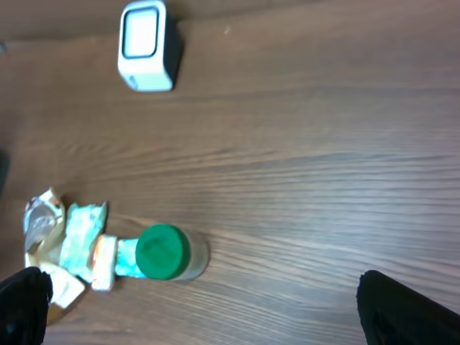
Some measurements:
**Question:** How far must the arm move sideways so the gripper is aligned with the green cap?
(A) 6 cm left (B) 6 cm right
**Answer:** (A) 6 cm left

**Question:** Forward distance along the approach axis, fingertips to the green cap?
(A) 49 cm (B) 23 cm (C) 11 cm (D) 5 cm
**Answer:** (B) 23 cm

